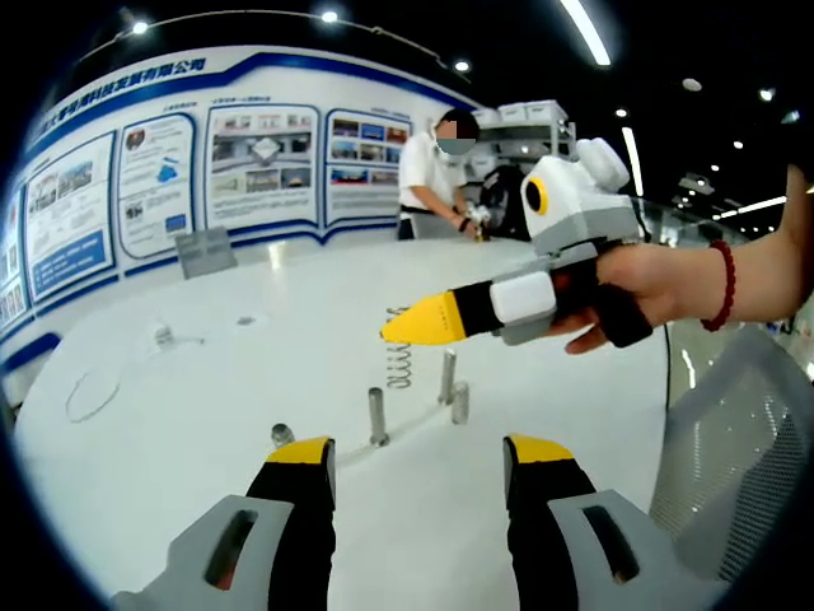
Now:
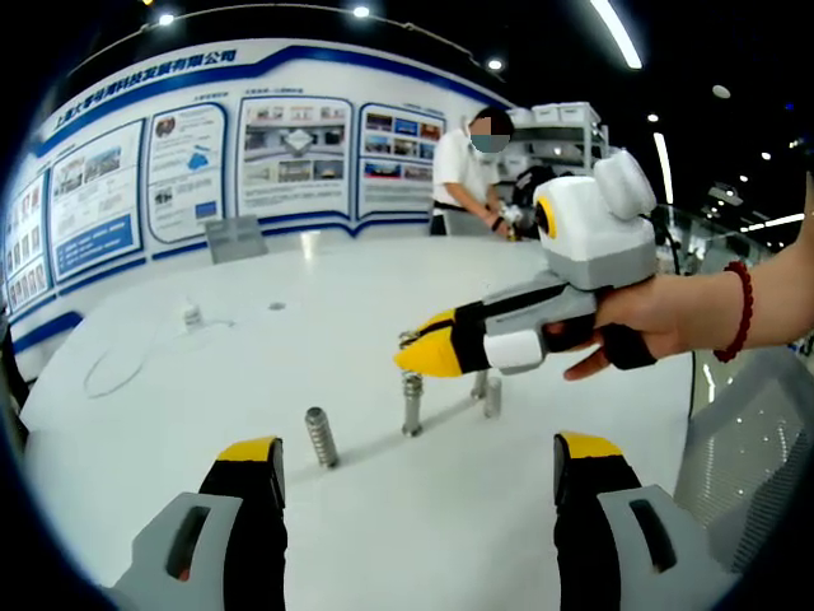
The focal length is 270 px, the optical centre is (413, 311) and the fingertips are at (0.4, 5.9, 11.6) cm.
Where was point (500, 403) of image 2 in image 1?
[467, 409]
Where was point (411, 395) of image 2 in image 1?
[376, 406]
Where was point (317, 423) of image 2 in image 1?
[283, 439]
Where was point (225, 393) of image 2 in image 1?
[199, 412]
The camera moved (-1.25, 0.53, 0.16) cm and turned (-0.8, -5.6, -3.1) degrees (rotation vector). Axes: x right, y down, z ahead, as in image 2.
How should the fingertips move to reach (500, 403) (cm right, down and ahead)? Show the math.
In image 1: (467, 409)
Lens distortion: too large to triangulate
Estimated depth ~ 24.5 cm
Right of the camera ~ 8.5 cm
Down from the camera ~ 9.0 cm
From the fingertips = (right, down, depth) - fingertips = (8.5, 9.0, 24.5) - (0.4, 5.9, 11.6) = (8.1, 3.1, 12.9) cm
Between the fingers? no
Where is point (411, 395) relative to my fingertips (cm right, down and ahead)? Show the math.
In image 1: (376, 406)
Lens distortion: too large to triangulate
Estimated depth ~ 19.8 cm
Right of the camera = (x - centre x) * depth / focal length = (411 - 413) * 19.8 / 270 = -0.1 cm
Down from the camera = (y - centre y) * depth / focal length = (395 - 311) * 19.8 / 270 = 6.2 cm
From the fingertips = (right, down, depth) - fingertips = (-0.1, 6.2, 19.8) - (0.4, 5.9, 11.6) = (-0.5, 0.3, 8.2) cm
Between the fingers? no
